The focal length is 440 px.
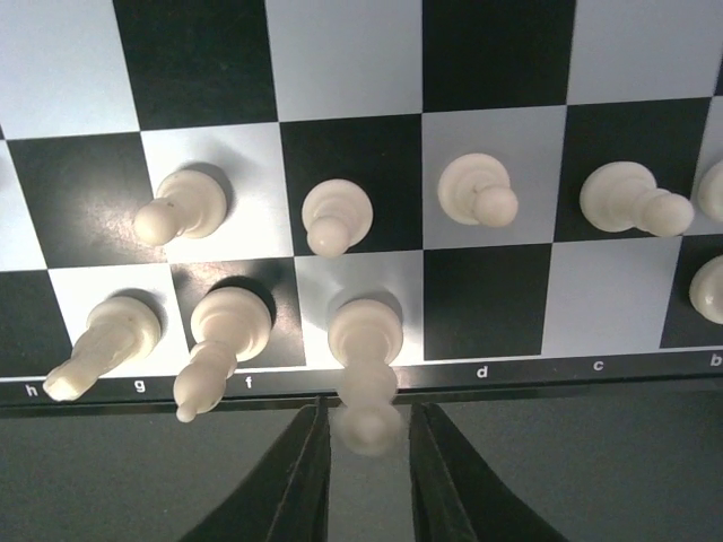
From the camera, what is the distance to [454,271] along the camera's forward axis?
11.0 centimetres

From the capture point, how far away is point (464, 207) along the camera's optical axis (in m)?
0.094

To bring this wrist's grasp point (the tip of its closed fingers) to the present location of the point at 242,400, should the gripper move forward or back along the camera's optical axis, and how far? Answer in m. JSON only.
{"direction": "forward", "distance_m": 0.029}

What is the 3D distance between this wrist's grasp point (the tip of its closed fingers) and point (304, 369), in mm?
31

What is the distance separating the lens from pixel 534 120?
96 mm

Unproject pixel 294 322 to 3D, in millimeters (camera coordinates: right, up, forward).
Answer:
(-16, -13, 115)

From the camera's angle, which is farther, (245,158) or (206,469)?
(206,469)

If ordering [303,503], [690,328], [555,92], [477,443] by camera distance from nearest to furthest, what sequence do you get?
[303,503] → [555,92] → [690,328] → [477,443]

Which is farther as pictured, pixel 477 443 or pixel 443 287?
pixel 477 443

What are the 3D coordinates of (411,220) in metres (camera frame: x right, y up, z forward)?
(0.013, 0.012, 0.105)

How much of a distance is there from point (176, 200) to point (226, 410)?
0.215 feet

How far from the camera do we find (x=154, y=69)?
9.4 centimetres

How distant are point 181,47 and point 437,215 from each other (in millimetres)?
66

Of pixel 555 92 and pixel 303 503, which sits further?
pixel 555 92

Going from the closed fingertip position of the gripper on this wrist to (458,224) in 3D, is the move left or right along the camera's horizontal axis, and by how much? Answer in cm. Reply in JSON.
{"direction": "right", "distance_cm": 2.1}

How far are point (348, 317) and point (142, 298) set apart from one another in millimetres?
54

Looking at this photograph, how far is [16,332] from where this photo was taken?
118 mm

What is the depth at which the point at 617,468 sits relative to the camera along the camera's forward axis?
0.500 ft

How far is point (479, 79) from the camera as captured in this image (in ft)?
0.307

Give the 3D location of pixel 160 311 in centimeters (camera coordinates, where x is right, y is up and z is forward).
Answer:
(-5.1, -1.0, 11.4)

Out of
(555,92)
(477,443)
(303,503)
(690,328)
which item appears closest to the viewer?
(303,503)

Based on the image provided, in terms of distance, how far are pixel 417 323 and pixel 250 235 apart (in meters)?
0.048

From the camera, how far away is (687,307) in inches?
4.44

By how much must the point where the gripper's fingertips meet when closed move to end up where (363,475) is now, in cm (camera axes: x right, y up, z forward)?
(-0.1, -3.8, 5.9)

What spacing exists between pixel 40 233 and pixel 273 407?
2.95 inches

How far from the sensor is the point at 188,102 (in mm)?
96

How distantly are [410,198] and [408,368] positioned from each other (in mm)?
47
